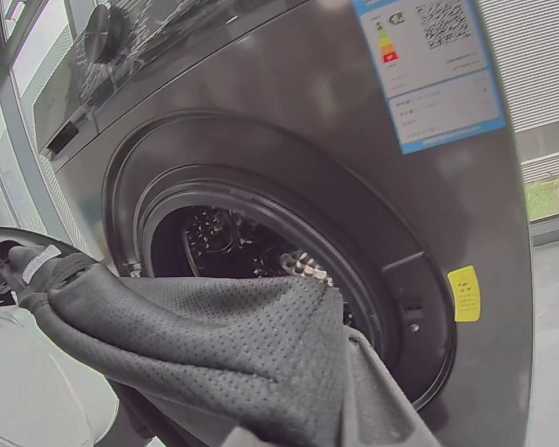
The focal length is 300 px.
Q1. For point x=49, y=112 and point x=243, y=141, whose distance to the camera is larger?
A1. point x=49, y=112

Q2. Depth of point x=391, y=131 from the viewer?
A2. 176 mm

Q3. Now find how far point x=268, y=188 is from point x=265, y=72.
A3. 98 mm

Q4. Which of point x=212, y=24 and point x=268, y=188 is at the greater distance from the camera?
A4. point x=268, y=188

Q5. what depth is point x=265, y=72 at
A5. 196 mm

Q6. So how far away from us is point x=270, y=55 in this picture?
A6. 188 mm

